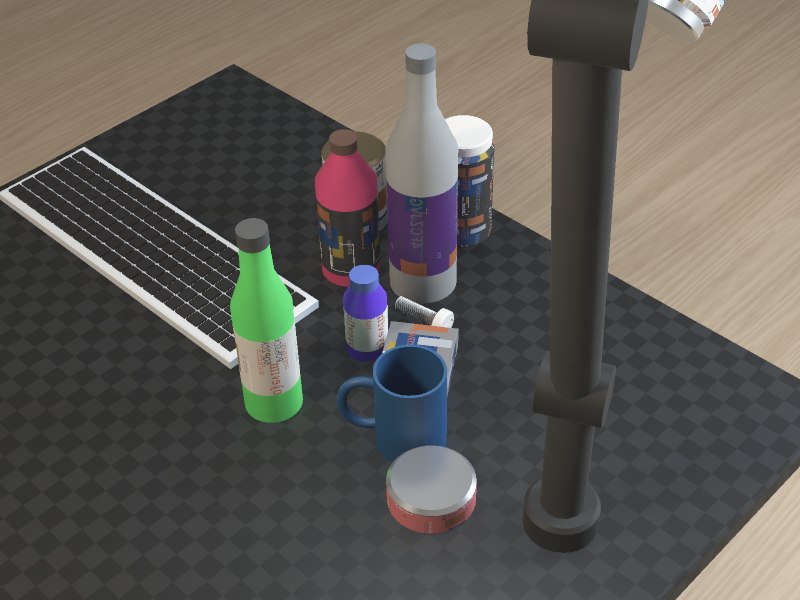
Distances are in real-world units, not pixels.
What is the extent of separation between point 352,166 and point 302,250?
175mm

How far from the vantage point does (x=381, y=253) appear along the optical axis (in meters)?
1.476

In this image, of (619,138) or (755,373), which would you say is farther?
(619,138)

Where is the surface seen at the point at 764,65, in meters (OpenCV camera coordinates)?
(0.852, -0.548, 2.949)

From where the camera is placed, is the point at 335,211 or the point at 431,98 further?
the point at 335,211

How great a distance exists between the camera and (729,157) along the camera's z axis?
2.689 metres

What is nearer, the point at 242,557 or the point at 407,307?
the point at 242,557

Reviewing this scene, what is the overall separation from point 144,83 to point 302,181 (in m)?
1.489

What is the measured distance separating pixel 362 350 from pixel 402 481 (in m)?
0.198

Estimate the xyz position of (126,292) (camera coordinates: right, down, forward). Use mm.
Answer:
(-310, -9, 1431)

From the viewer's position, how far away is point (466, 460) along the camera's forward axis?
47.22 inches

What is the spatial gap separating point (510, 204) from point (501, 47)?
1.986ft

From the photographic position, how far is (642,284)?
2.399 m

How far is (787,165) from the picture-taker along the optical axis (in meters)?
2.664

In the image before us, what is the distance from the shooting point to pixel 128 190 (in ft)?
5.079

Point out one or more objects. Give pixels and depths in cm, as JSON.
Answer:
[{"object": "bottle", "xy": [264, 329], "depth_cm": 119.6}]

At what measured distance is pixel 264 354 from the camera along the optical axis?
47.95 inches

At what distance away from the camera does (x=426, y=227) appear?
133.7 cm
